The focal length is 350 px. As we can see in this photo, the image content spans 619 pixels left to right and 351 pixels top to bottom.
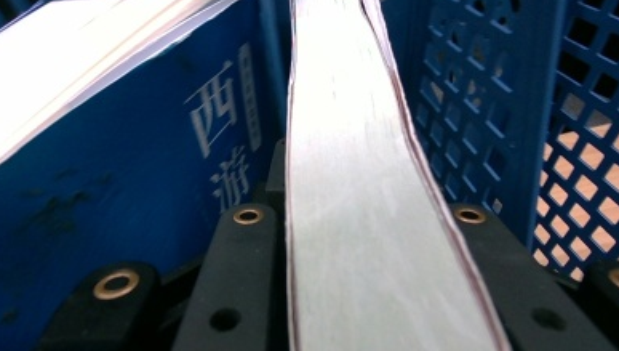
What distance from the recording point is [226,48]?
10.7 centimetres

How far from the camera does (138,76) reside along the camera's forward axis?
77 millimetres

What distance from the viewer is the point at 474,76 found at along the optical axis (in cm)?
14.4

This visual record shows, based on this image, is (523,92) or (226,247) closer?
(226,247)

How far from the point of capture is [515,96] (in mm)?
122

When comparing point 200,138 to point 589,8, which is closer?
point 200,138

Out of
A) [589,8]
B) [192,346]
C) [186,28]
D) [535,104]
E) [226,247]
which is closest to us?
[192,346]

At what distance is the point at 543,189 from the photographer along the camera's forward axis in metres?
0.229

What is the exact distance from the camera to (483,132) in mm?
146

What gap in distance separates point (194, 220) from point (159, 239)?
1.5 centimetres

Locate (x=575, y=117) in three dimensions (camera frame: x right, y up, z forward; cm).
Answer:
(15.3, 3.3, 19.5)

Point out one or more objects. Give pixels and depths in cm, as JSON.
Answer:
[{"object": "blue-covered book", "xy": [136, 164], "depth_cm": 8.2}]

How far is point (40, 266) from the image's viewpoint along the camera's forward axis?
2.42 inches

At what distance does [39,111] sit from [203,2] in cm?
6.1

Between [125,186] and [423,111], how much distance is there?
6.52 inches

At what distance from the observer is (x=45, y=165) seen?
0.060m

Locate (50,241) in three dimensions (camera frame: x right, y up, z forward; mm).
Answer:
(-47, -12, 63)

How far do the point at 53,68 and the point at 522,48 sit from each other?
13.6 cm
